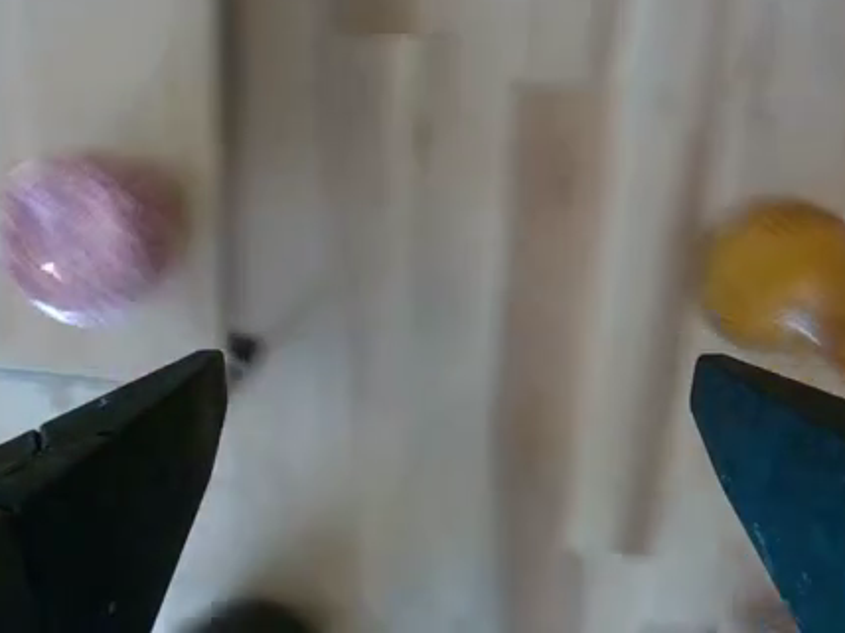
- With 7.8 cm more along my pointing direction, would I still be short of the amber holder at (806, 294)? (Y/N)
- Y
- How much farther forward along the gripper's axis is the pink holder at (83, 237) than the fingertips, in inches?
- 4.8 in
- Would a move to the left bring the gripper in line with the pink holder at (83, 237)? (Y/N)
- Y
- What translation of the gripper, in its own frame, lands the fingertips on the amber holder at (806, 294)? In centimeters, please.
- 13.9 cm right, then 3.0 cm down, then 12.6 cm forward
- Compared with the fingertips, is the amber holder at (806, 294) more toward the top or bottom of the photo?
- top
